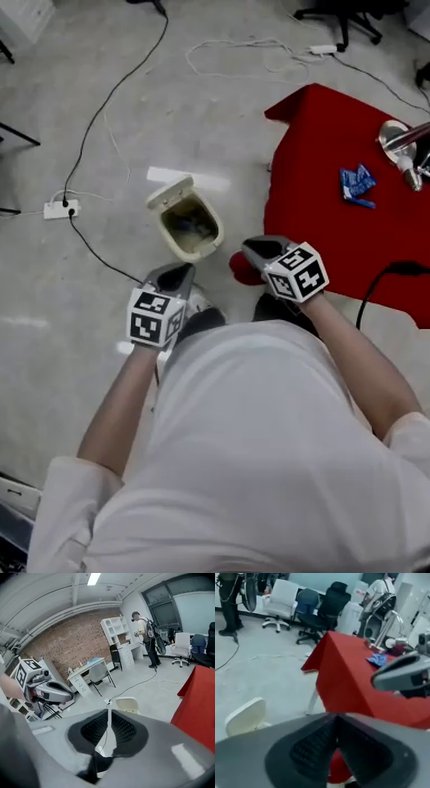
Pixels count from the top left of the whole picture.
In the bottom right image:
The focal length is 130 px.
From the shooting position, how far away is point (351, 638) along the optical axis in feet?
2.35

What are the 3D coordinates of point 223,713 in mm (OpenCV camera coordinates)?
(-789, 292, 890)

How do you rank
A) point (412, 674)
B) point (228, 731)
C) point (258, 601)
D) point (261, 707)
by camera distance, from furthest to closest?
1. point (258, 601)
2. point (261, 707)
3. point (228, 731)
4. point (412, 674)

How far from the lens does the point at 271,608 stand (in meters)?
1.78

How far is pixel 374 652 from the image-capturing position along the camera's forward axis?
0.67 metres

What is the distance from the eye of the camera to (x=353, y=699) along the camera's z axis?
415mm

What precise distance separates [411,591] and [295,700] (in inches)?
134.36

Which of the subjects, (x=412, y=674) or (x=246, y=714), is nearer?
(x=412, y=674)

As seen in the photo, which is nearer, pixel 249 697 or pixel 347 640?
pixel 347 640

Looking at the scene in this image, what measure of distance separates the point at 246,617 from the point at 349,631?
2164 millimetres

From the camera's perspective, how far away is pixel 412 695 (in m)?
0.21

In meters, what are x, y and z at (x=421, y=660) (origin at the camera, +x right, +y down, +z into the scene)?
(0.160, -0.026, 0.168)

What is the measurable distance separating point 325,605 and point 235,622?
1458 millimetres

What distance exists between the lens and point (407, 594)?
2.20 meters

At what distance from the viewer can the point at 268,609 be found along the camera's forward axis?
69.72 inches

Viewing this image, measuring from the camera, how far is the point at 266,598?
1862 millimetres

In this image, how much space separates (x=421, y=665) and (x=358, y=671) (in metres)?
0.31
